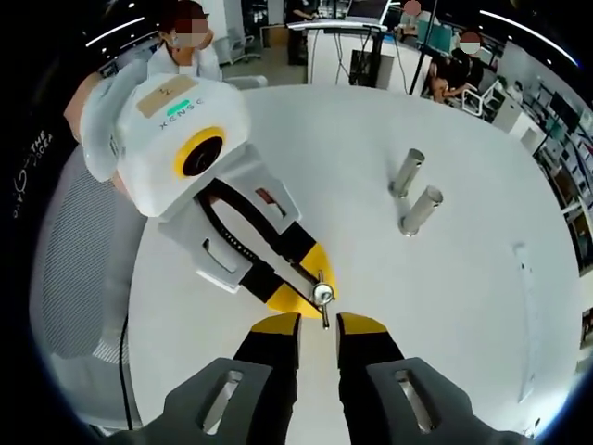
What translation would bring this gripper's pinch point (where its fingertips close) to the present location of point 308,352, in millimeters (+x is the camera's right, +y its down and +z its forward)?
(-5, 51, 25)

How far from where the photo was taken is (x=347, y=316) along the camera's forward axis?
0.330 ft

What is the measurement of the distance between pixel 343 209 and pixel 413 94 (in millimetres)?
2132

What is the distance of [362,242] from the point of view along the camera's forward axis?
0.662 feet

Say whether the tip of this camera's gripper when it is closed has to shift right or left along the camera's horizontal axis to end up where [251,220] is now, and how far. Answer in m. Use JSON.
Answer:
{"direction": "left", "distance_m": 0.043}

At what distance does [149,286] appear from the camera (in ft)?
0.567

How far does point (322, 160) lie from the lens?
25.8 centimetres

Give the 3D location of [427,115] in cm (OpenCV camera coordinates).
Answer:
(28.0, -26.3, 34.8)

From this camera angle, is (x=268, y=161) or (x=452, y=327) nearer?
(x=452, y=327)

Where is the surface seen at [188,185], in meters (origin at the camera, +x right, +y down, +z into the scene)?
(-0.057, -0.019, 0.079)

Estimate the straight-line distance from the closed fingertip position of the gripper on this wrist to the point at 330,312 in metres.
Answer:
0.049

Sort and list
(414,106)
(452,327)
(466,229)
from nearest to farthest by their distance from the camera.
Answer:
(452,327)
(466,229)
(414,106)

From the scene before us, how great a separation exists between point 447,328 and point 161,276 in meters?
0.328

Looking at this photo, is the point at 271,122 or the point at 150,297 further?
the point at 271,122

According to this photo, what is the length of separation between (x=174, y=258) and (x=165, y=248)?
0.023m

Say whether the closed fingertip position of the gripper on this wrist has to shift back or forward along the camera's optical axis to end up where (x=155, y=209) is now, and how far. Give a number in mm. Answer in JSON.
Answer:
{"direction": "back", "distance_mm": 56}

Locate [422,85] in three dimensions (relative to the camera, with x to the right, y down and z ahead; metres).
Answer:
(1.153, -1.439, 1.370)

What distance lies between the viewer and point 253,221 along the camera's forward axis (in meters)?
0.131

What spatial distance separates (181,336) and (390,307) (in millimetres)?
217

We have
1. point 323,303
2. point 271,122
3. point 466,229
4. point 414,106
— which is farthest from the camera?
point 414,106

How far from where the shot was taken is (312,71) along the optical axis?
1.415 m

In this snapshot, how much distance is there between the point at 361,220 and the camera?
0.214 metres

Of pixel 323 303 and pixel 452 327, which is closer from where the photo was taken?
pixel 323 303

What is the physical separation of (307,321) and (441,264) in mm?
161

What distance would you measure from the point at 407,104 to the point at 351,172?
31.2 centimetres

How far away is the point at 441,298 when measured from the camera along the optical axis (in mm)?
168

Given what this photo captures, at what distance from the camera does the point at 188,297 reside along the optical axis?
172mm
